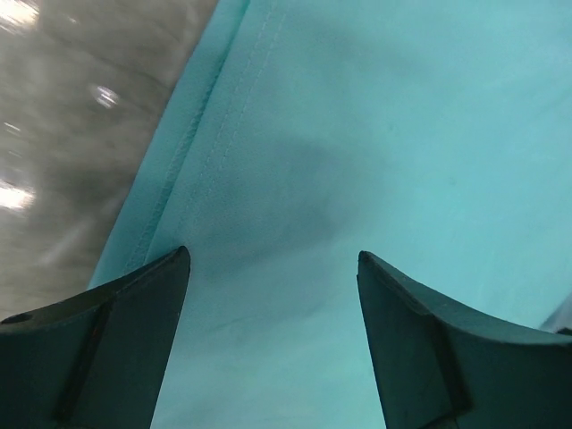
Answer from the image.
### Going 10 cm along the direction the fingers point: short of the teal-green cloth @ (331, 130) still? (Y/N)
N

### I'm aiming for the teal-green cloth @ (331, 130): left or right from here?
right

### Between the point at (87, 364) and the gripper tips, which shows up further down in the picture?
the point at (87, 364)

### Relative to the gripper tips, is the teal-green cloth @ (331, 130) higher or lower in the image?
higher

